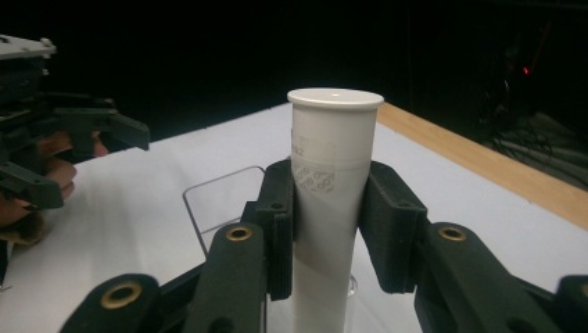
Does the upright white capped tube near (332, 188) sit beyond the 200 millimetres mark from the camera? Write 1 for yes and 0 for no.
0
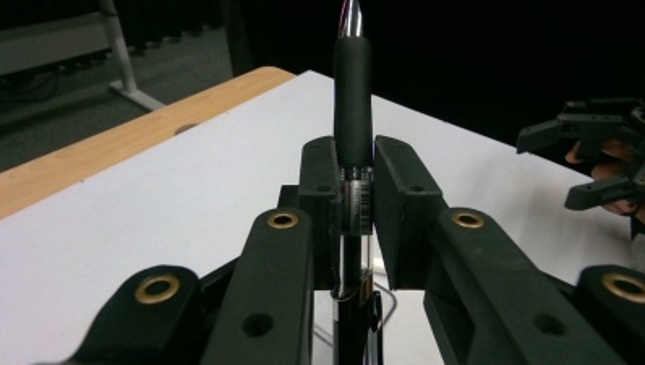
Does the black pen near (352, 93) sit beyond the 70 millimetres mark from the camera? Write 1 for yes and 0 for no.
1
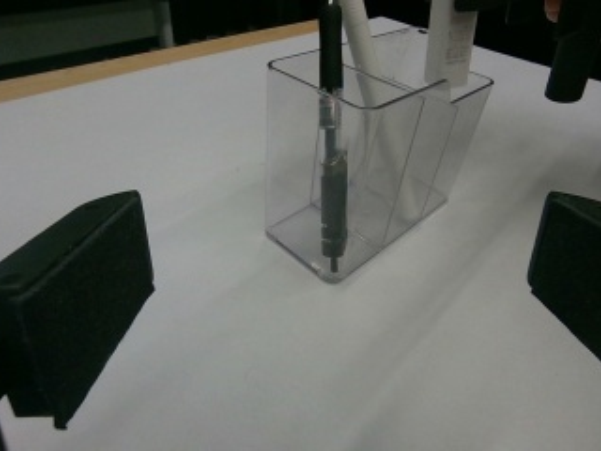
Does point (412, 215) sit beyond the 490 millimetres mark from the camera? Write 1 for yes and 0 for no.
0
